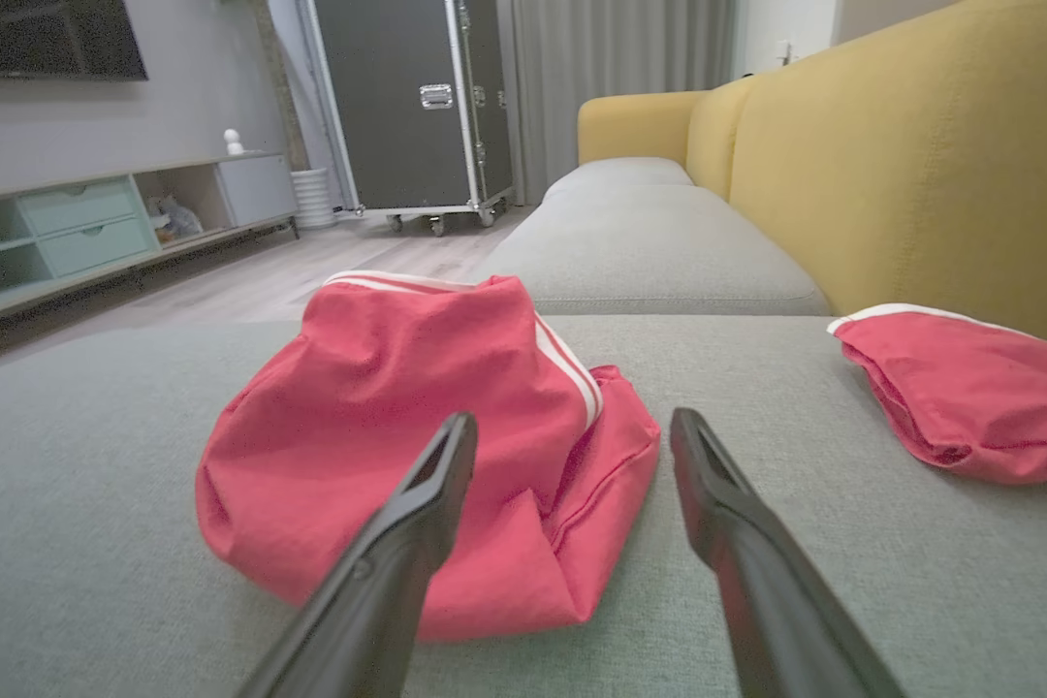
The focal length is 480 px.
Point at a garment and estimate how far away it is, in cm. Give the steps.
Position in the image: (413, 350)
Edge pixels: (255, 376), (625, 536)
Span in the image = sqrt((625 - 255)**2 + (536 - 376)**2) = 403 px
Physical span ~ 17.0 cm
Distance = focal length * physical span / span in the image = 480 * 17.0 / 403 = 20.2 cm
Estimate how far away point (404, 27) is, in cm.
226.2
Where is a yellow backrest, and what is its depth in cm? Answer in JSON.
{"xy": [960, 151], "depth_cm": 50.3}
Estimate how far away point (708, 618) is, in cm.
19.0
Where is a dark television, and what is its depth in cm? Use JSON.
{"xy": [81, 25], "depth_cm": 187.9}
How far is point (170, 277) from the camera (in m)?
2.260
